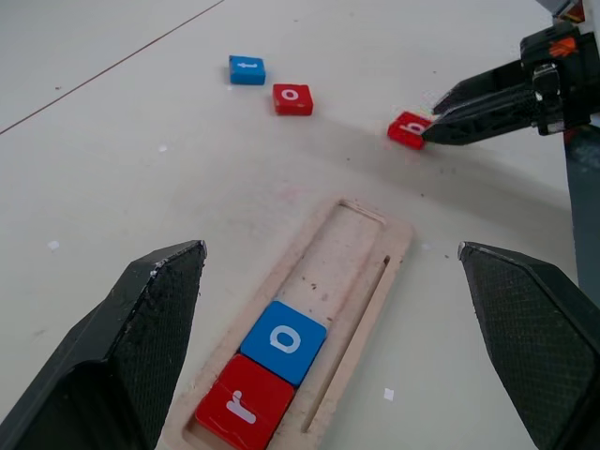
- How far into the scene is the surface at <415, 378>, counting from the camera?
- ~0.18 m
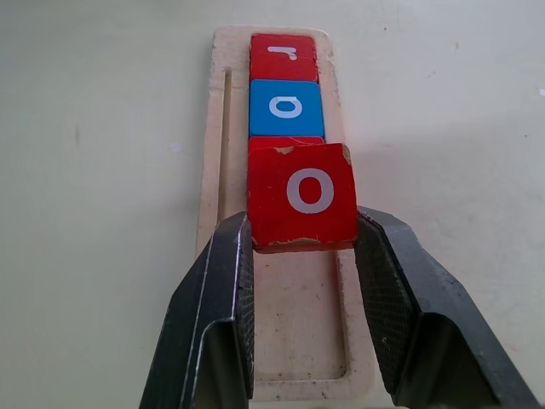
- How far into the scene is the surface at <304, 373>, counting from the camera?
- ~0.11 m
